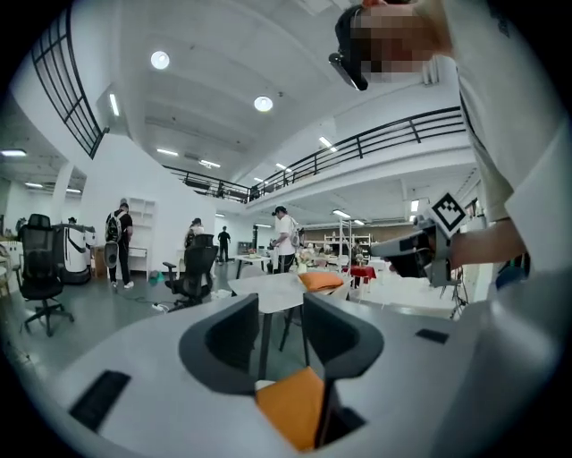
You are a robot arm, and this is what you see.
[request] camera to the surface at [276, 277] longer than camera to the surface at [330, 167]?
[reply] No
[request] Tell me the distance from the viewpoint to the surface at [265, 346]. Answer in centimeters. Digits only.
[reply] 63
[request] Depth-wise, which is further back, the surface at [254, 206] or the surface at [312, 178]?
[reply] surface at [254, 206]
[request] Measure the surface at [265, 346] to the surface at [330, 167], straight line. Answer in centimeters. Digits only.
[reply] 387
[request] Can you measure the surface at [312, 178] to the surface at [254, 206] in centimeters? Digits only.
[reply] 299
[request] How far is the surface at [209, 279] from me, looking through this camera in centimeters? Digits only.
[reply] 163
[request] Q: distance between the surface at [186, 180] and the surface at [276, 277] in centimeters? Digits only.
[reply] 551
